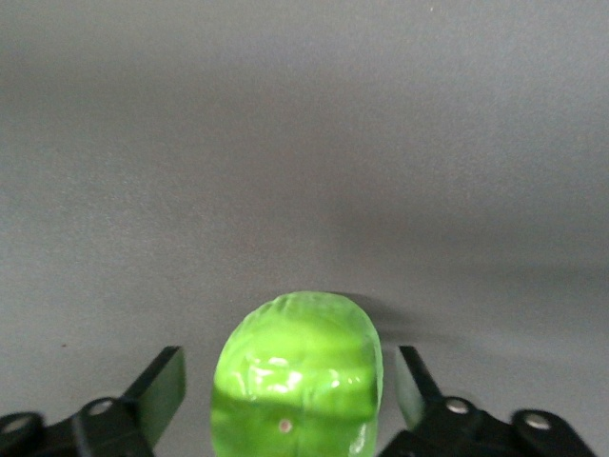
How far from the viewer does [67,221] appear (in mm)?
191

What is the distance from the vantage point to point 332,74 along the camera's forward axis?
0.620 feet

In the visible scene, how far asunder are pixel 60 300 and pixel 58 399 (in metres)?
0.052

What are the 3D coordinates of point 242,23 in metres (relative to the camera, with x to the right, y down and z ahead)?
(-0.034, -0.108, 0.190)

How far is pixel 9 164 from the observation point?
0.192m

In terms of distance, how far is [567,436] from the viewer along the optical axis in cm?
9.1

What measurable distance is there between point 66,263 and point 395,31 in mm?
209

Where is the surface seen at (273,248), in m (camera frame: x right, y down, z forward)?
(-0.017, 0.009, 0.188)

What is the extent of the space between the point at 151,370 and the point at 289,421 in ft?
0.171

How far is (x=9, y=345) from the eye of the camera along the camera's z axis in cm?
19.1

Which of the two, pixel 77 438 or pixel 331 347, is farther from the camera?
pixel 331 347

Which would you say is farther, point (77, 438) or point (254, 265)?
point (254, 265)

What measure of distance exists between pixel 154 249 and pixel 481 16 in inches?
8.16

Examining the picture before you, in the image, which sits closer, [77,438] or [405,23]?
[77,438]

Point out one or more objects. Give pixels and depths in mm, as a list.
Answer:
- green apple (297, 376): 115 mm

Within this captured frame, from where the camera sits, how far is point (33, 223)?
0.628ft

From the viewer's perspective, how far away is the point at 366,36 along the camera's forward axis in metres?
0.189

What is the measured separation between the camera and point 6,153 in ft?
0.631
